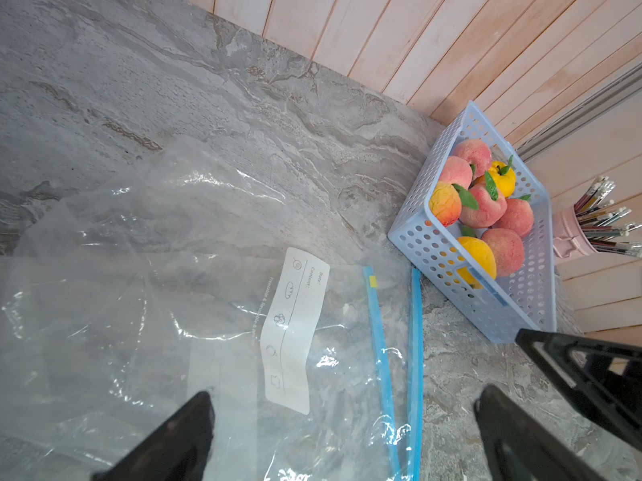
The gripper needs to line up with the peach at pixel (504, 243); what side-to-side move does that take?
right by 24.4 cm
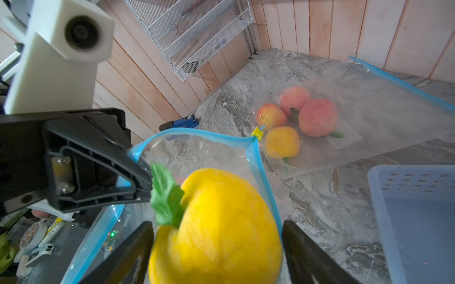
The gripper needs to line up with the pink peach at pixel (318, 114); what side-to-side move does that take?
right by 20.8 cm
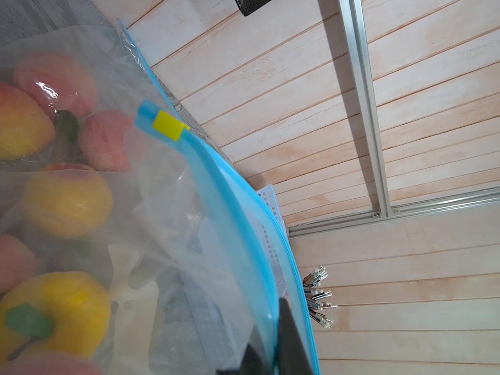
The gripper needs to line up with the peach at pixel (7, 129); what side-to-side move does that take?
left by 24.1 cm
